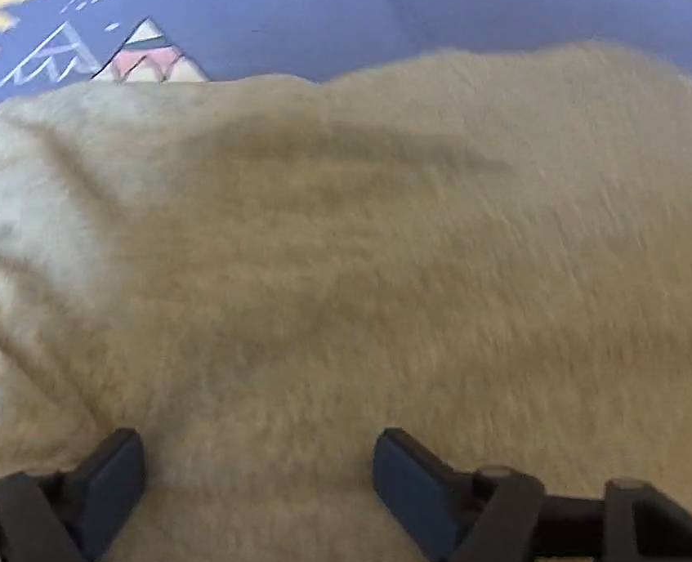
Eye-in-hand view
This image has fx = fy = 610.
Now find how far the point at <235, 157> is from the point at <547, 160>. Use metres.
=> approx. 0.111 m
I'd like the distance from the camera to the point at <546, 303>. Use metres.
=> approx. 0.178 m
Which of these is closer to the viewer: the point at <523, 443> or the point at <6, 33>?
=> the point at <523, 443>
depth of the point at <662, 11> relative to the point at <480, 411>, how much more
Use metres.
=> approx. 0.196 m
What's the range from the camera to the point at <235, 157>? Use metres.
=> approx. 0.199 m
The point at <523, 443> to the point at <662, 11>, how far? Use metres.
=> approx. 0.350 m
